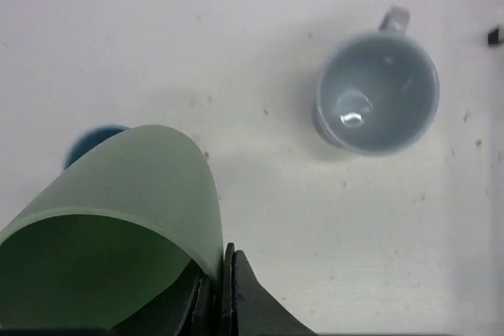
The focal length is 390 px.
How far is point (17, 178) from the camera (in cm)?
39.7
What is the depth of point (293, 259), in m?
0.39
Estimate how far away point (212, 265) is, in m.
0.12
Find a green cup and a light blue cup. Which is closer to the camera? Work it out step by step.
Green cup: at (109, 235), depth ≈ 18.1 cm
Light blue cup: at (377, 97), depth ≈ 32.9 cm
Comparison: 18.1 < 32.9
Closer: green cup
